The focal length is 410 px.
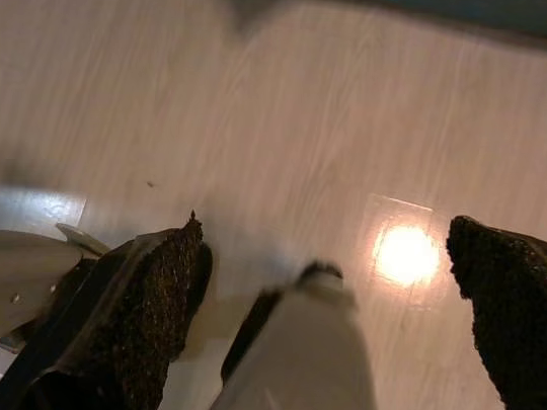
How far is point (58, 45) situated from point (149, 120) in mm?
215

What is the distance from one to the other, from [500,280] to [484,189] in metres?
0.61

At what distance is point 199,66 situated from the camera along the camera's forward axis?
68.4 centimetres

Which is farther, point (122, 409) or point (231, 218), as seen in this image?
point (231, 218)

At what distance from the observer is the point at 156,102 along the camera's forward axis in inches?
27.05

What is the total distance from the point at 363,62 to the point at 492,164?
0.26m

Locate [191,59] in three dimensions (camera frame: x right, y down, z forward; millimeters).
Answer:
(-136, -243, 686)

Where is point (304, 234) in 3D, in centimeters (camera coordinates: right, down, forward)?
(4.9, 4.6, 64.6)

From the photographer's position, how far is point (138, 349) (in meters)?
0.07

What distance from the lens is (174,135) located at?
0.68 metres

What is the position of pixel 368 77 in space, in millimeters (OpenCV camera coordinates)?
(153, -206, 656)

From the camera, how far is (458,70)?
64.3 centimetres

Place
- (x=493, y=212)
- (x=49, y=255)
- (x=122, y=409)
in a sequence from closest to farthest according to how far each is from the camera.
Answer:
(x=122, y=409), (x=49, y=255), (x=493, y=212)

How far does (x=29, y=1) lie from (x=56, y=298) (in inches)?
24.66

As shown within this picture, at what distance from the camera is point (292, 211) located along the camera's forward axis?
65.2cm

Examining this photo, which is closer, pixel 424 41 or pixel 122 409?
pixel 122 409

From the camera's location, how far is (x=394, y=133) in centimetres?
64.6

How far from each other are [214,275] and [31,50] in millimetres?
503

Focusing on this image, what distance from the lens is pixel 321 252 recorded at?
642 mm

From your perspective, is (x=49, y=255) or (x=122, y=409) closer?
(x=122, y=409)

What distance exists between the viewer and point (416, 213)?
63.3 centimetres

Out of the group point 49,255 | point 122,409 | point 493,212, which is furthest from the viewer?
point 493,212

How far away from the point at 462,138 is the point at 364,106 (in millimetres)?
161
